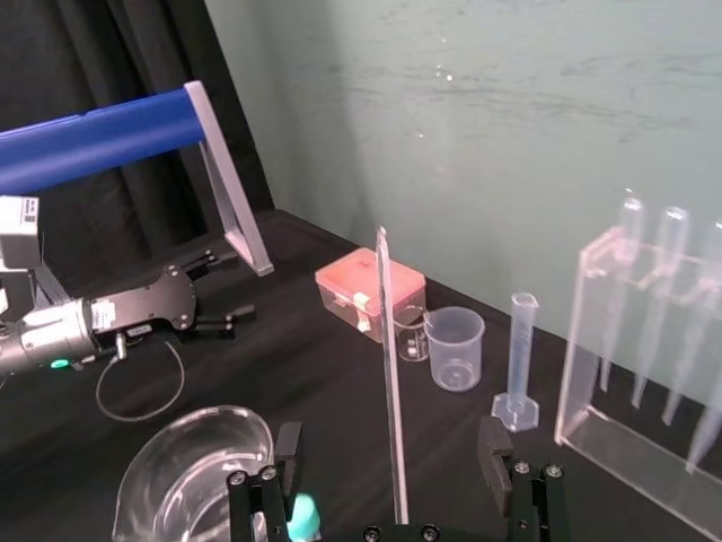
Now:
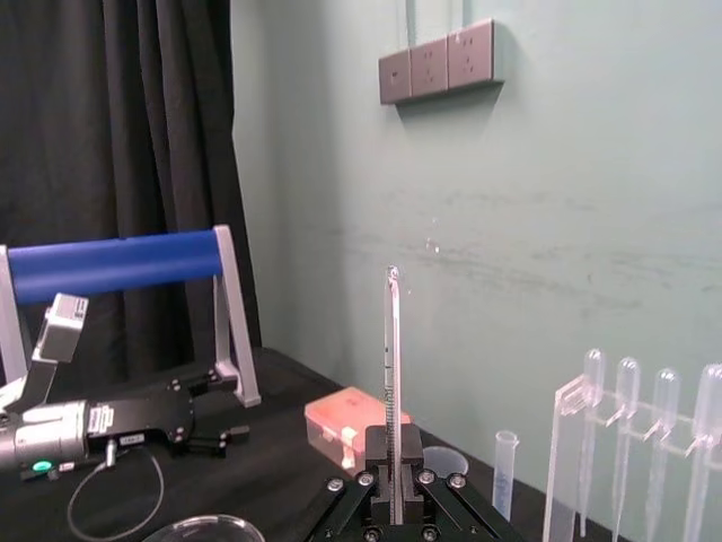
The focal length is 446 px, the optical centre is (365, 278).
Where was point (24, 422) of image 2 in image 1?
[26, 327]
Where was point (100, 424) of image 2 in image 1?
[104, 319]
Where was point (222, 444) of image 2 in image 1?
[229, 326]
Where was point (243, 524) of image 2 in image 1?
[245, 413]
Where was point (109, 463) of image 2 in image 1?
[122, 356]
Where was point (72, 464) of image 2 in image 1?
[92, 356]
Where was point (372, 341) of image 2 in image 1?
[387, 190]
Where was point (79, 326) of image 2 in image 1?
[32, 230]
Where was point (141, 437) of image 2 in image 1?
[148, 327]
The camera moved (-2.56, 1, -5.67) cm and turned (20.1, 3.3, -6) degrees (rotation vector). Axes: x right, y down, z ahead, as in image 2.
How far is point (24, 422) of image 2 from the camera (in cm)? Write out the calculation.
Match in image 1: (26, 327)
Lens distortion: small
With the camera's turn undone = (26, 327) rotated by (-20.1, -3.3, 6) degrees = (-65, 461)
Disparity in x = -65 - 24 = -89 px
Pixels from centre = -65 - 365 = -430 px
Depth = (focal length * move right - pixels from centre * move ahead) / disparity = (446 * (-2.56) - (-430) * (-5.67)) / (-89) = (-1141.76 - 2438.1) / (-89) = -3579.86 / (-89) = 40.2 cm
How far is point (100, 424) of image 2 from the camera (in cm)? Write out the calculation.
Match in image 1: (104, 319)
Lens distortion: small
With the camera's turn undone = (104, 319) rotated by (-20.1, -3.3, 6) degrees = (30, 460)
Disparity in x = 30 - 100 = -70 px
Pixels from centre = 30 - 365 = -335 px
Depth = (focal length * move right - pixels from centre * move ahead) / disparity = (446 * (-2.56) - (-335) * (-5.67)) / (-70) = (-1141.76 - 1899.45) / (-70) = -3041.21 / (-70) = 43.4 cm
